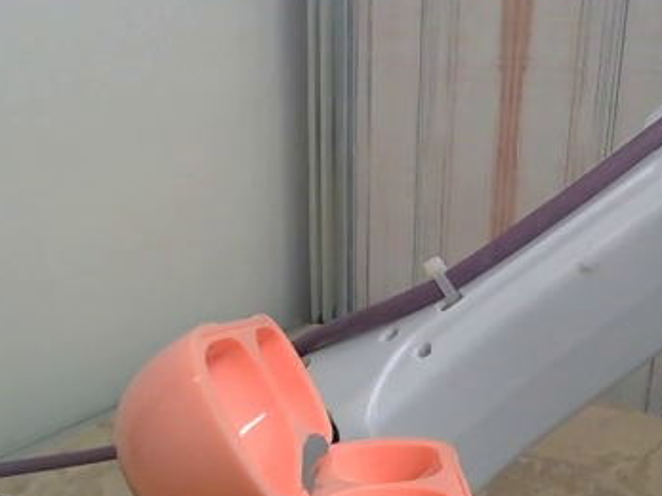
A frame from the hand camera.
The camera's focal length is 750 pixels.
Question: how far the spot at 16,226 from the spot at 199,430
Options: 386mm | 746mm
Answer: 746mm

Question: How far away does the spot at 434,71 sit from the point where this was shot?
Options: 906mm | 475mm
Answer: 906mm

Question: Could you estimate how far the spot at 201,453 is from the camera?
Options: 73mm | 264mm | 139mm | 38mm
Answer: 73mm

